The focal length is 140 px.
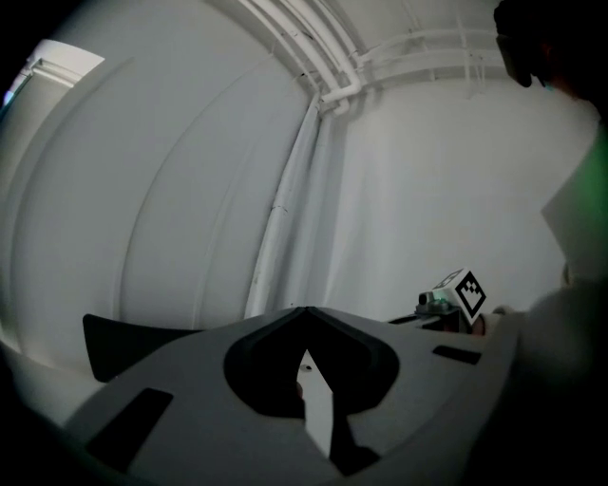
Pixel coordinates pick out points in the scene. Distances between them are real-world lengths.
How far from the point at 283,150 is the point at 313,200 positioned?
0.370 m

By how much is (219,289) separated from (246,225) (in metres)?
0.311

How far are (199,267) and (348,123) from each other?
6.005 feet

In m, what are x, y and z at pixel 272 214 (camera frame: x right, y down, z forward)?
(-0.162, -0.132, 0.688)

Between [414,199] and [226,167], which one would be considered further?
[414,199]

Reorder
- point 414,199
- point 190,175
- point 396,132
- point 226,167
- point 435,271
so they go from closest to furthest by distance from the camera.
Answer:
1. point 190,175
2. point 226,167
3. point 435,271
4. point 414,199
5. point 396,132

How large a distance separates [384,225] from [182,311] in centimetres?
113.0

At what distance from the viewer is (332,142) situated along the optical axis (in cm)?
126.3

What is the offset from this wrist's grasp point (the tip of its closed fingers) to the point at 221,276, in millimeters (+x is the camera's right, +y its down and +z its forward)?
(-360, 95, 439)

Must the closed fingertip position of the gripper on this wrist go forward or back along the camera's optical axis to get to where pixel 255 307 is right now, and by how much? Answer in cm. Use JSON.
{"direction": "forward", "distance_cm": 46.1}

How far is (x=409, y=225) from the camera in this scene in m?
0.768

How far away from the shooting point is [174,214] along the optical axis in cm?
39.5

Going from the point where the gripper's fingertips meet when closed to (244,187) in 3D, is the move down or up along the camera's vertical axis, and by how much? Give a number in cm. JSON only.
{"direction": "up", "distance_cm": 30.7}

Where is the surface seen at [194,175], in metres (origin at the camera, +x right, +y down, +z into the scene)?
(-0.420, -0.254, 0.436)

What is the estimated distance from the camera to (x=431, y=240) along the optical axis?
2.231 ft

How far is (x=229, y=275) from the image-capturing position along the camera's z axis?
57.7 cm

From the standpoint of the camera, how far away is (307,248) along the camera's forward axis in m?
0.827

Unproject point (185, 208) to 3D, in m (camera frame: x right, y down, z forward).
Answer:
(-0.433, -0.122, 0.426)

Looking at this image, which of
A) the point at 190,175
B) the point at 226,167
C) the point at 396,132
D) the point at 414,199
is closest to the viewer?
the point at 190,175

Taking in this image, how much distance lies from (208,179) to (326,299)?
3.063 ft

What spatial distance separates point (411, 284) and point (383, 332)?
86.6 centimetres

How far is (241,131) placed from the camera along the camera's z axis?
565 millimetres

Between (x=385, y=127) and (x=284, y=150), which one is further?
(x=385, y=127)

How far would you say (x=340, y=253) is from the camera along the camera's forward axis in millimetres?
957

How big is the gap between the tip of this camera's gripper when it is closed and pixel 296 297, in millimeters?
690

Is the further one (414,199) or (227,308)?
(414,199)

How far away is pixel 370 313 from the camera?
75.5 centimetres
